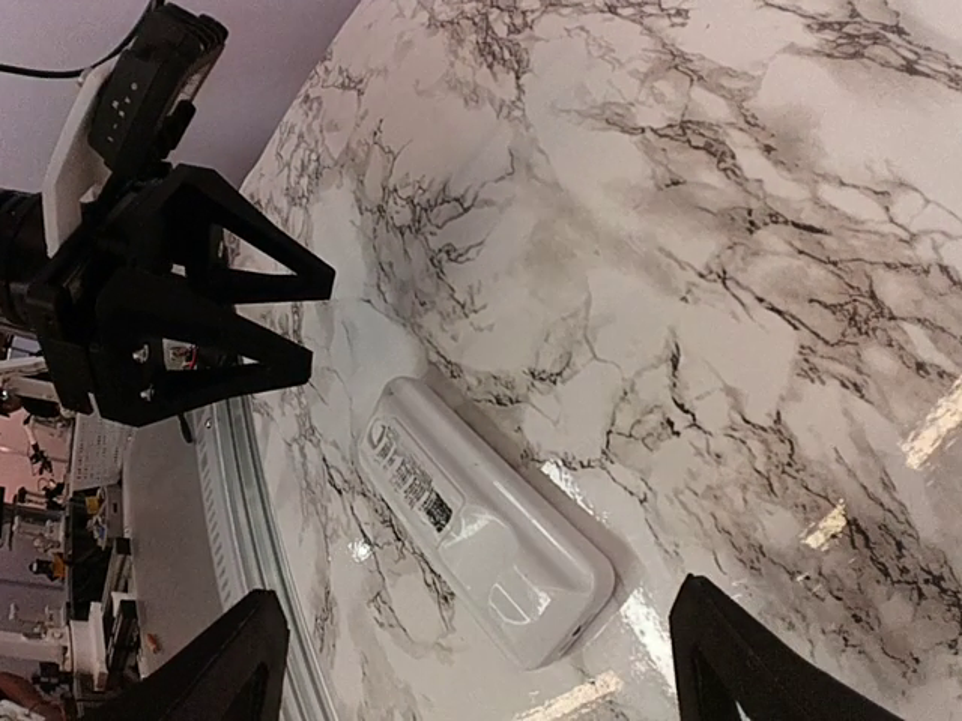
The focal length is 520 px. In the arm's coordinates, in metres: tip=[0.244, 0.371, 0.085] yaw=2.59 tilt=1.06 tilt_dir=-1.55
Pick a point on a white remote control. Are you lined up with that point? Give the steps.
White remote control: pixel (532, 579)
Going straight down, the gripper lands at: (640, 583)
Offset right in the picture ~ -0.027 m
Offset up in the picture ~ 0.003 m
Picture right, in the arm's axes = (cos(yaw), sin(yaw)) = (cos(2.59), sin(2.59)) = (-0.852, 0.524)
Picture up, in the arm's axes = (-sin(yaw), cos(yaw)) = (-0.524, -0.852)
Move = offset right * picture right + offset up * picture up = -0.027 * (-0.852, 0.524) + 0.003 * (-0.524, -0.852) = (0.021, -0.017) m
Goal = tip + move = (0.244, 0.371) + (0.021, -0.017) = (0.265, 0.354) m
Length of the move = sqrt(0.021**2 + (-0.017)**2) = 0.027 m
Lined up (within 0.02 m)? 0.027 >= 0.02, so no
